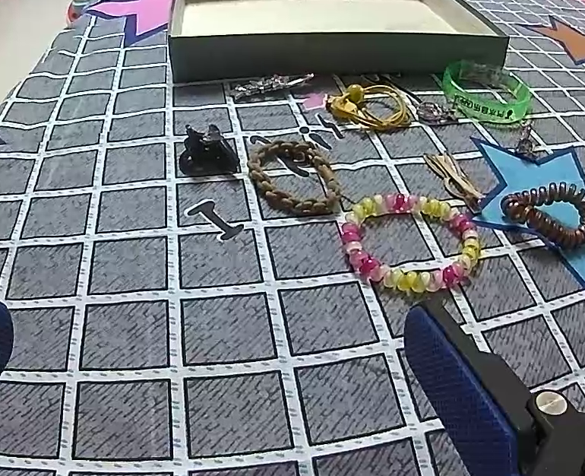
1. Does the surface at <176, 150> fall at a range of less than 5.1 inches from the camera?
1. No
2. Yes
1
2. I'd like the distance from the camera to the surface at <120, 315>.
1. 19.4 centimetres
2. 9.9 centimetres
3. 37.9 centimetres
1
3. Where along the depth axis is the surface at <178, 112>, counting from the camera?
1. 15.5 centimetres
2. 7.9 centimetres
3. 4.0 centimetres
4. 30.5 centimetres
4
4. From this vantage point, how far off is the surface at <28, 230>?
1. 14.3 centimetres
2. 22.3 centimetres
2
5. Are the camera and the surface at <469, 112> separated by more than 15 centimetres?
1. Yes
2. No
1
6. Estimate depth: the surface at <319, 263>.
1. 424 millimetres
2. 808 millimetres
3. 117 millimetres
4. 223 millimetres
4
